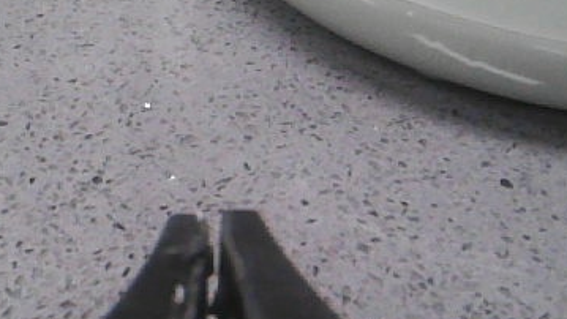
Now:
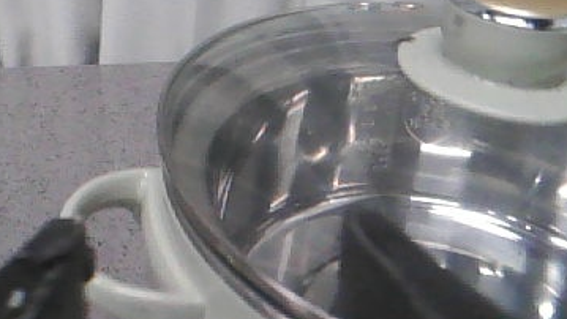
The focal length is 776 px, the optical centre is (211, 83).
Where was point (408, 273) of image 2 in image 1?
on the gripper
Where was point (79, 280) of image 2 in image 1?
on the gripper
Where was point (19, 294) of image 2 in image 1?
on the gripper
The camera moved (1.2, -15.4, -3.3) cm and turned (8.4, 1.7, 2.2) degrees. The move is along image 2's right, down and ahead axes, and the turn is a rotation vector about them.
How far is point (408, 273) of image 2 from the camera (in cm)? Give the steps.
Same point in image 1: it moves with the camera, so can't triangulate
Estimated depth: about 10.2 cm
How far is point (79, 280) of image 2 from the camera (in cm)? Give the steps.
Same point in image 1: it moves with the camera, so can't triangulate
Estimated depth: about 10.8 cm
